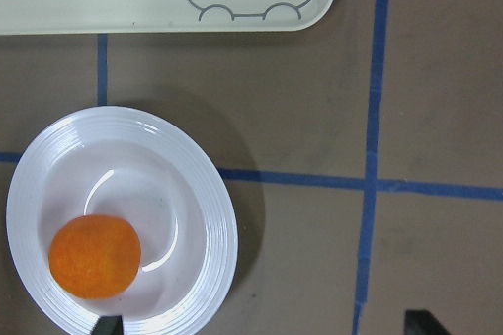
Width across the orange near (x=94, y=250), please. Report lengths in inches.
Just about 3.0 inches.
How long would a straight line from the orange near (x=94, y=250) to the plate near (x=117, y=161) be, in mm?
I get 83 millimeters.
